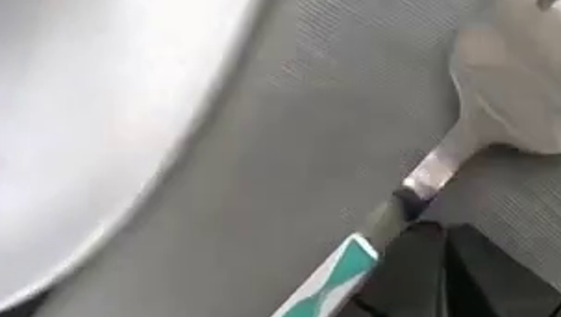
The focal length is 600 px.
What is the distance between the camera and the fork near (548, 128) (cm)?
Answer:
9.2 cm
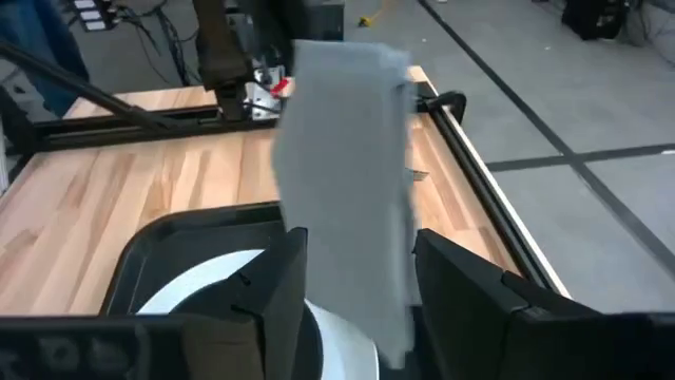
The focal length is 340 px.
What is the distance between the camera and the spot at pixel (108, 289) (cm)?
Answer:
39.3 cm
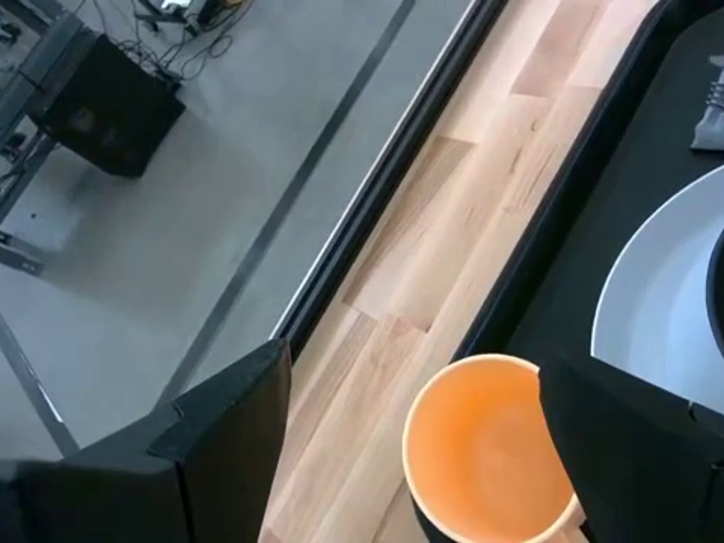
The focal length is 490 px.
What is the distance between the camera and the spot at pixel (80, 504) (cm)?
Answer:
4.1 cm
